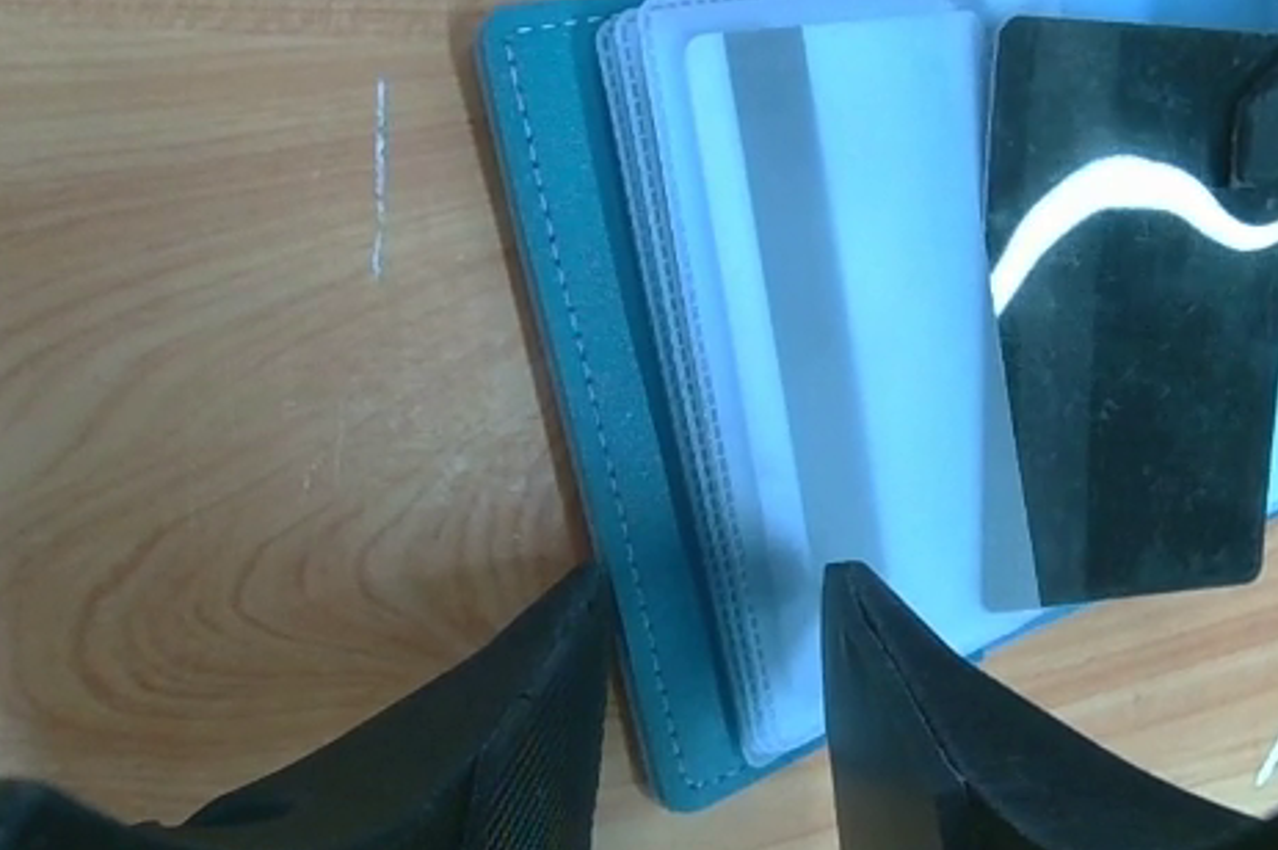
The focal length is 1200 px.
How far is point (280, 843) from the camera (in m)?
0.067
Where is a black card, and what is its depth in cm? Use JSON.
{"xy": [1144, 258], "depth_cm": 17.7}
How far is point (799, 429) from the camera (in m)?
0.153
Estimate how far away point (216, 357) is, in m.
0.129
